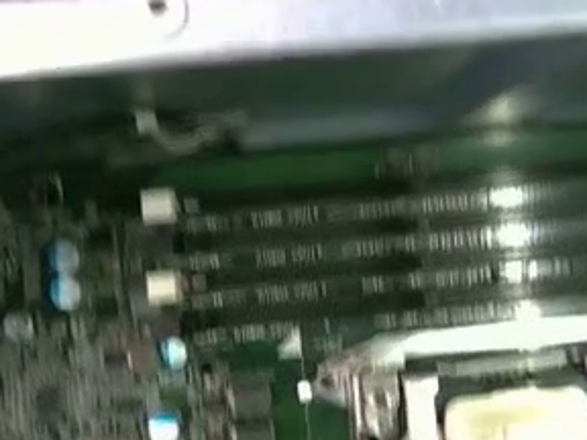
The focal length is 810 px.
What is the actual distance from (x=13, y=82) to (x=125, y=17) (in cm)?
1.2

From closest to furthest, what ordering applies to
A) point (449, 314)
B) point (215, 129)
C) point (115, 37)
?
point (115, 37), point (215, 129), point (449, 314)

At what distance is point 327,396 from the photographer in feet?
0.72

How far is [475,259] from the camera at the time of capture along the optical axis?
0.23m

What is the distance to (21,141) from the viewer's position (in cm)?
16.8

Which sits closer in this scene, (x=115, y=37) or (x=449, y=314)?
(x=115, y=37)

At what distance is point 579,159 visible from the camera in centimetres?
22.9

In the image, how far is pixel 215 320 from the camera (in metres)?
0.22

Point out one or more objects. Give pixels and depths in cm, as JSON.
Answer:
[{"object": "silver cpu cover", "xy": [378, 430], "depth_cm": 21.7}]

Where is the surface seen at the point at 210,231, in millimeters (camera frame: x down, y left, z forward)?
(3, 22, 215)

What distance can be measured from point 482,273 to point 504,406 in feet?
0.11

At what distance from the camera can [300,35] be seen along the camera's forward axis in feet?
0.24

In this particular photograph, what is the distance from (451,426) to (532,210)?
0.203ft

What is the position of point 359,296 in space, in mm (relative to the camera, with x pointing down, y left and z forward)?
(20, -17, 222)

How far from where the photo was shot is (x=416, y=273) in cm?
22.3

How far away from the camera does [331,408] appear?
0.722 feet

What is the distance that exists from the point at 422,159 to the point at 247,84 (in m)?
0.08

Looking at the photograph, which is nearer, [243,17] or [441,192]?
[243,17]
